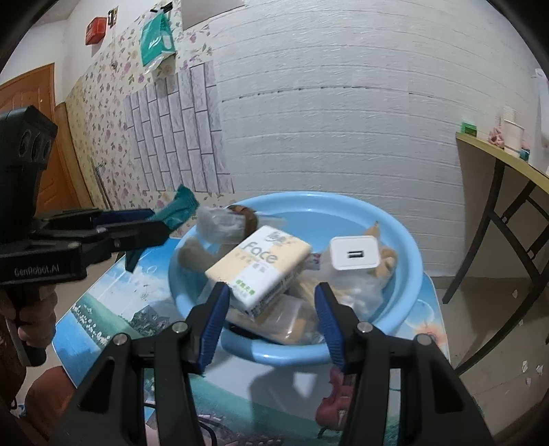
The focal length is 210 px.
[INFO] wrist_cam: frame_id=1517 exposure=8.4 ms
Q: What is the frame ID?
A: Frame ID 1517
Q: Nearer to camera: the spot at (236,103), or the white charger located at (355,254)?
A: The white charger located at (355,254) is nearer the lens.
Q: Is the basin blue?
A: Yes, the basin is light blue.
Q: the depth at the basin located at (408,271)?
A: 6.1in, roughly.
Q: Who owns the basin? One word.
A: Unknown
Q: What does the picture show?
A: A light blue basin holding a white box, clear plastic packaging and other small items sits on a patterned surface, with black gripper parts around it and a white brick-patterned wall behind.
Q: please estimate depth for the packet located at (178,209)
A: 5.4in from the camera.
